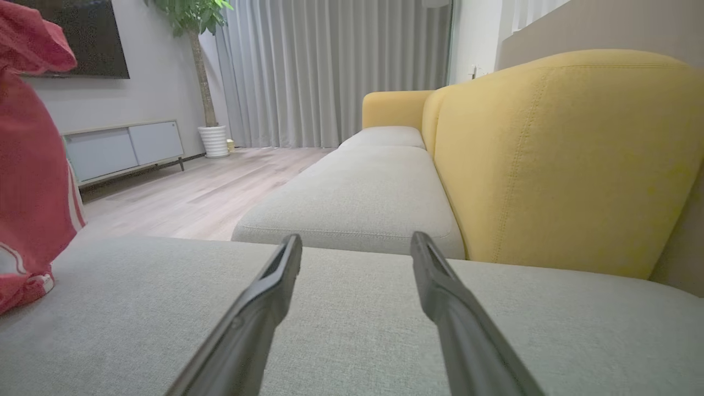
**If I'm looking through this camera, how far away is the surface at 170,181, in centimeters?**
236.3 centimeters.

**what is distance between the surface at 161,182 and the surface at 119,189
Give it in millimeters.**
313 millimeters.

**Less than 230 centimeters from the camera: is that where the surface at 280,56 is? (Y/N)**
N.

